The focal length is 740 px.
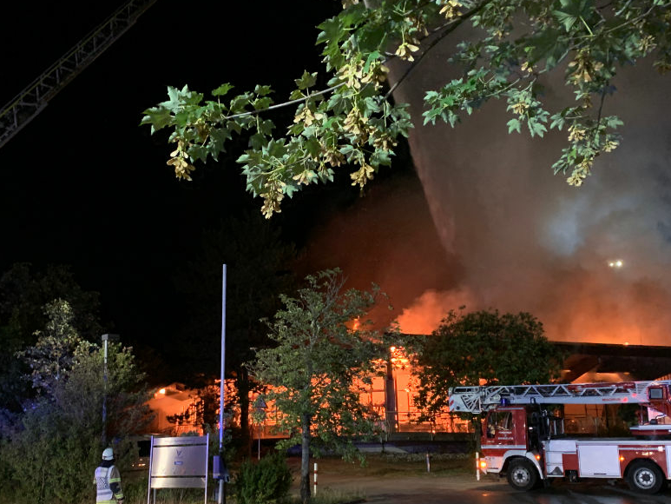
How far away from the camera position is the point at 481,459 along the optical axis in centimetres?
2343

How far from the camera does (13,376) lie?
19.1 metres

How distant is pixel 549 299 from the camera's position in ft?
193

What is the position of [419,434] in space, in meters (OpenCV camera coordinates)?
(4.62, 10.05, 40.89)

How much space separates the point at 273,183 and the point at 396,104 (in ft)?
4.25

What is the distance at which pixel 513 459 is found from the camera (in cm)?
2262

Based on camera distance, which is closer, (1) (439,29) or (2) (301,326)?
(1) (439,29)

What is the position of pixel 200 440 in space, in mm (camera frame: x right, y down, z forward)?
(-2668, 3727, 14525)

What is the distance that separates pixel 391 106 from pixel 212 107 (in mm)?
1456

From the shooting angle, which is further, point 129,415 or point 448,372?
point 448,372

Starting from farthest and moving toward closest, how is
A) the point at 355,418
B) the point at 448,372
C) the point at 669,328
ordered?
the point at 669,328, the point at 448,372, the point at 355,418

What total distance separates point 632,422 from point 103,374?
877 inches

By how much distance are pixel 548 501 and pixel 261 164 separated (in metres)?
15.9

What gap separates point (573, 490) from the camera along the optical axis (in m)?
21.8

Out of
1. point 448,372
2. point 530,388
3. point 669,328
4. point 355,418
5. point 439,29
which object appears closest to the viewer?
point 439,29

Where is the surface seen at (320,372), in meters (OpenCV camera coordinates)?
(-0.33, 2.69, 16.54)

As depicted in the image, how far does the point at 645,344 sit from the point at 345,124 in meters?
57.0

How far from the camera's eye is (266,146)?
5.85 m

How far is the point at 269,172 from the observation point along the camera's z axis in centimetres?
584

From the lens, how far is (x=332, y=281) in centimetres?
1822

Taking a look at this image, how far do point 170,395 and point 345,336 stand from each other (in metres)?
30.9

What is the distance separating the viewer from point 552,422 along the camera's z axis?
76.1ft

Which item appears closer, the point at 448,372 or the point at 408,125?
the point at 408,125
